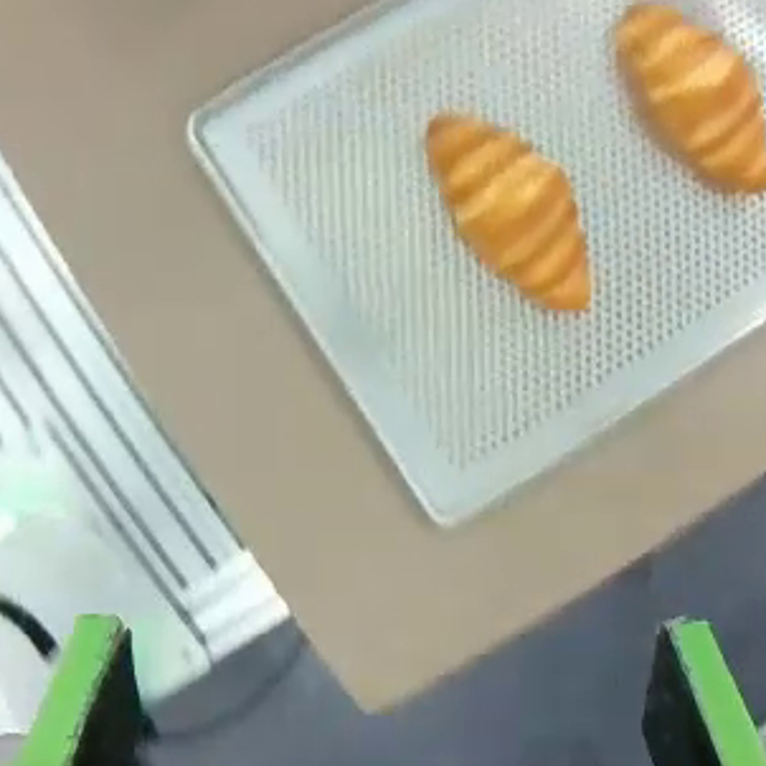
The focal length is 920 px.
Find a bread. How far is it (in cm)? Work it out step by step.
Pixel: (513, 209)
Edge pixels: (476, 119), (555, 308)
Span in pixels = √((555 - 476)² + (308 - 119)²) = 205 px
True span ≈ 12.4 cm
Distance from the camera = focal length × true span / span in pixels = 920 × 12.4 / 205 = 55.6 cm
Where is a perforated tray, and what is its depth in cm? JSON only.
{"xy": [480, 386], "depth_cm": 57.8}
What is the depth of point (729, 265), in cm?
58.2
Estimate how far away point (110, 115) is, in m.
0.546
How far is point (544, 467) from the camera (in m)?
0.579
